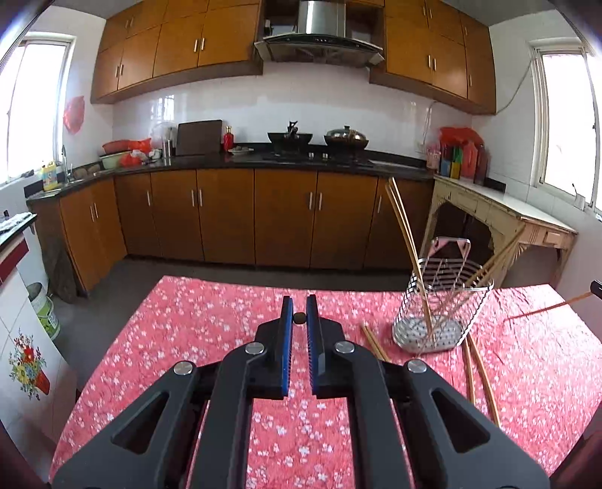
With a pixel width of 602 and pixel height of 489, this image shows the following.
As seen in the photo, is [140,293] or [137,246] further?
[137,246]

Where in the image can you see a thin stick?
(546, 309)

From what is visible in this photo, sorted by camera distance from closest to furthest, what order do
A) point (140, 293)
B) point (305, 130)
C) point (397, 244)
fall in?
point (140, 293) → point (397, 244) → point (305, 130)

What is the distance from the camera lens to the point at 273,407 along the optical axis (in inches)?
8.93

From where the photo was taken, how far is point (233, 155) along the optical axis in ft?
5.08

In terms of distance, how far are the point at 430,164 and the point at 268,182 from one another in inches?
56.17

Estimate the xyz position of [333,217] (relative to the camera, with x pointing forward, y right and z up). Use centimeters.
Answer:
(144.7, 20.6, 17.1)

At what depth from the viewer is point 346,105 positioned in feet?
5.32

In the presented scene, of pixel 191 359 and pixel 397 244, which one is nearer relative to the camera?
pixel 191 359

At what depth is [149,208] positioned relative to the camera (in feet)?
4.58

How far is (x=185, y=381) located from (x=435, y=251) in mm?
353

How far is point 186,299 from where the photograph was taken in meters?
0.38

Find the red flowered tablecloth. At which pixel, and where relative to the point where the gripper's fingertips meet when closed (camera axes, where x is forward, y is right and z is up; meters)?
[211,319], offset (0.221, -0.147, -0.090)

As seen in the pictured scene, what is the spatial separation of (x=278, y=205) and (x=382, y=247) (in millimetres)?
764

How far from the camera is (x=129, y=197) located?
135.3cm

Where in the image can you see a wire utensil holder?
(444,301)

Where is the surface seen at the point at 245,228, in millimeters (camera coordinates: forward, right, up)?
(1477, -358, 106)

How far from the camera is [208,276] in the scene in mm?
1494

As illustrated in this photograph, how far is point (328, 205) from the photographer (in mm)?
1410

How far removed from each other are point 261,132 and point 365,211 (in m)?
1.05
